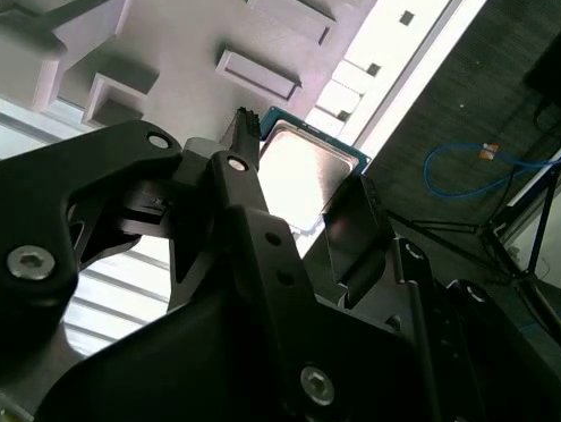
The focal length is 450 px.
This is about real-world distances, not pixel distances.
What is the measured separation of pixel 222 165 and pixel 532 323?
1.92 metres

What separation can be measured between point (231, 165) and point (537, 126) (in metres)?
1.39

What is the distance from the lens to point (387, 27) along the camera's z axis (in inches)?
11.94

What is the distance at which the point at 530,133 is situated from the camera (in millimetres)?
1281

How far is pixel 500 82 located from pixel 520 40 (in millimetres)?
112

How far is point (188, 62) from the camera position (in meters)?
0.30

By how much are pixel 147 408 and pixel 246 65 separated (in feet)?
0.89

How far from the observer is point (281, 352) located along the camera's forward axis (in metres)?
0.07

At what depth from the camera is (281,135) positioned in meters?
0.14

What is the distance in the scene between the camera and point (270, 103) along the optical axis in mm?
324

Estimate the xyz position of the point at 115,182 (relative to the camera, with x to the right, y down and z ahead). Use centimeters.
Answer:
(-3.5, -0.6, 9.4)

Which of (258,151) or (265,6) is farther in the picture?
(265,6)

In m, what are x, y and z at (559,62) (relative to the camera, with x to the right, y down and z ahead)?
(0.702, -0.373, 1.126)

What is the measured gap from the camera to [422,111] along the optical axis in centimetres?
123.9

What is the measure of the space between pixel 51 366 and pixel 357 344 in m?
0.05

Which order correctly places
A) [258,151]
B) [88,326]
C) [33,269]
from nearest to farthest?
[33,269], [258,151], [88,326]

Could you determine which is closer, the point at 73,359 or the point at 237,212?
the point at 73,359

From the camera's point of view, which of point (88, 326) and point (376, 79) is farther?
point (88, 326)

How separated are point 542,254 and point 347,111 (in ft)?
4.16

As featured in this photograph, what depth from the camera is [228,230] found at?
92mm

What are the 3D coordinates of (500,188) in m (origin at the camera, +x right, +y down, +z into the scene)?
(0.673, -0.069, 1.387)

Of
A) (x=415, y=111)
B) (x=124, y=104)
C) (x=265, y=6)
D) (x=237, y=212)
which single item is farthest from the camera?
(x=415, y=111)

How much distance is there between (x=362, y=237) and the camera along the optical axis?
138 millimetres
